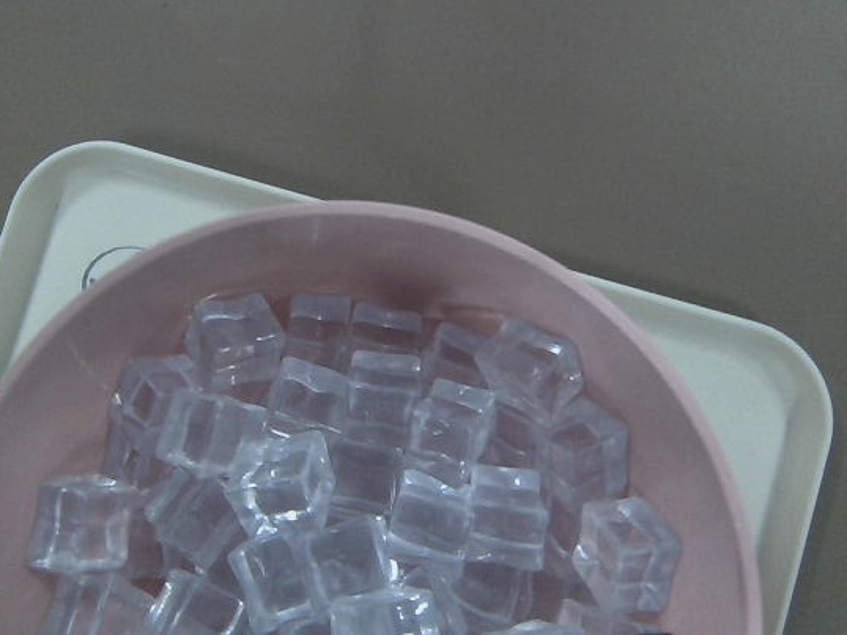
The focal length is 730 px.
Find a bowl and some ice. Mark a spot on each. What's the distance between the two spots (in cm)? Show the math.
Bowl: at (441, 265), depth: about 20.7 cm
Ice: at (625, 555), depth: about 20.5 cm
Gap across the image: about 9.6 cm
Depth gap = 20.7 - 20.5 = 0.2 cm
Distance = sqrt(gap across the image^2 + depth gap^2) = sqrt(9.6^2 + 0.2^2) = 9.6 cm
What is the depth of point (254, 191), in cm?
27.5
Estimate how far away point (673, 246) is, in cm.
27.4
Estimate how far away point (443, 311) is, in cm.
23.7
